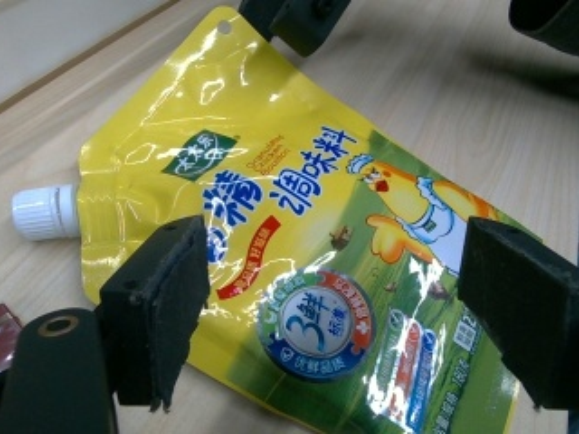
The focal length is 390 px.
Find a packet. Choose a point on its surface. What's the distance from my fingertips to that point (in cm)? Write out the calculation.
Where the fingertips would meet: at (333, 243), depth ≈ 11.4 cm
Packet: at (339, 333), depth ≈ 14.1 cm
Ahead = object depth - fingertip depth = 14.1 - 11.4 = 2.7 cm
Right of the fingertips ≈ 0.4 cm
Down from the fingertips ≈ 3.4 cm
Straight-line distance = sqrt(ahead^2 + right^2 + down^2) = sqrt(2.7^2 + 0.4^2 + 3.4^2) = 4.4 cm
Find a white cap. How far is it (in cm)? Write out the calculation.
Pixel: (46, 219)
Edges: (42, 189), (47, 237)
Size in the image = sqrt((47 - 42)^2 + (237 - 189)^2) = 48 px
True size ≈ 1.9 cm
Depth = focal length * true size / size in the image = 390 * 1.9 / 48 = 15.4 cm
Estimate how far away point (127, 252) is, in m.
0.152
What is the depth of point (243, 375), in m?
0.136
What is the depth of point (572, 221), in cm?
22.3
